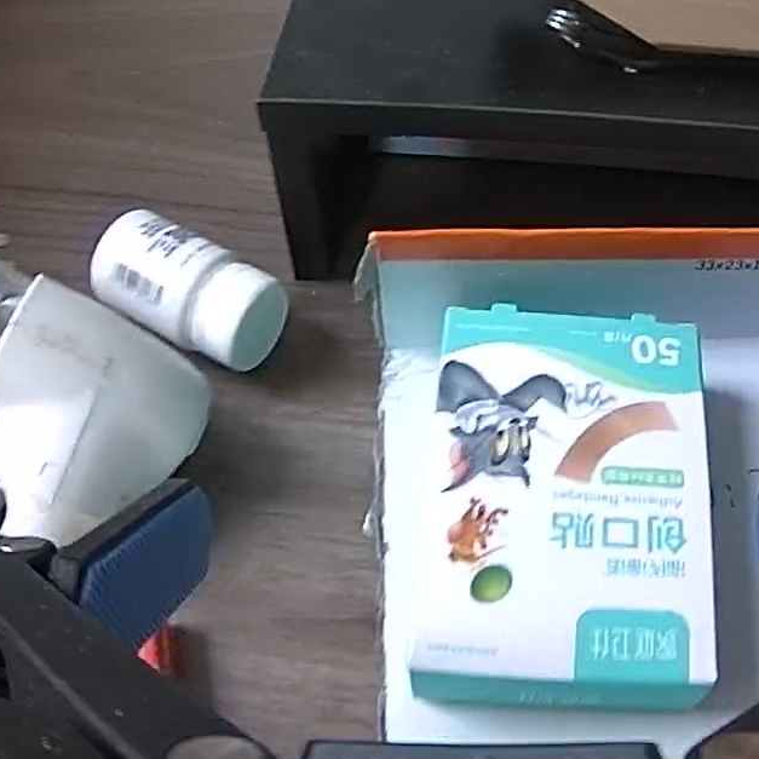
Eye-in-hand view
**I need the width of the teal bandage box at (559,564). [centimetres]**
About 6.8 centimetres, judging by the image.

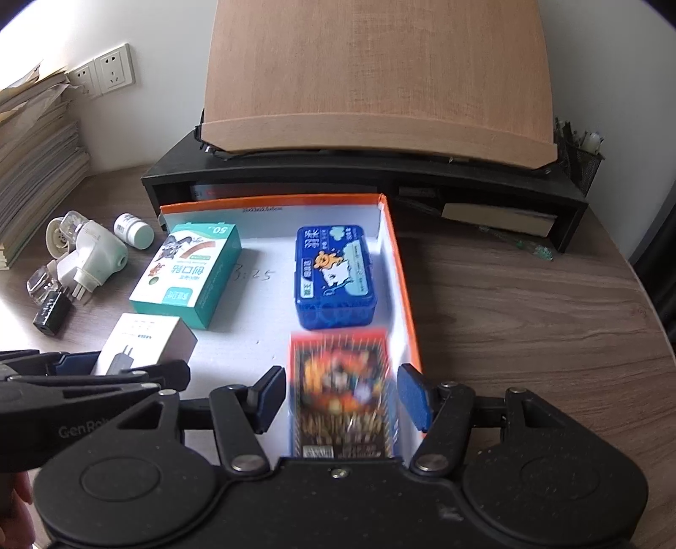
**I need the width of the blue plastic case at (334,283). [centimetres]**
About 5.7 centimetres, judging by the image.

